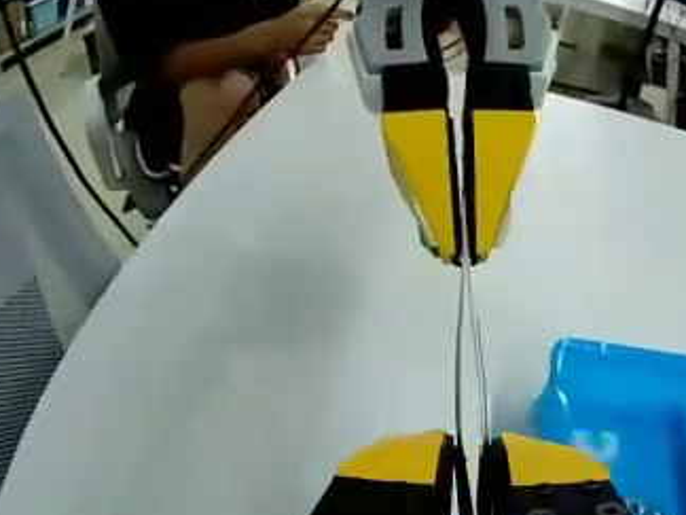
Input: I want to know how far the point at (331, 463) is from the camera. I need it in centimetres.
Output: 22.5 cm
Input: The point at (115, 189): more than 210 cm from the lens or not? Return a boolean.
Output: False
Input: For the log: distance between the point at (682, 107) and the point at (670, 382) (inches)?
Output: 81.9 in
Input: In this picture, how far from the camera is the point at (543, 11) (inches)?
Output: 5.6 in
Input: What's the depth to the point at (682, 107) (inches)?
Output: 61.4 in
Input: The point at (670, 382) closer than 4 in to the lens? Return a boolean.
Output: False
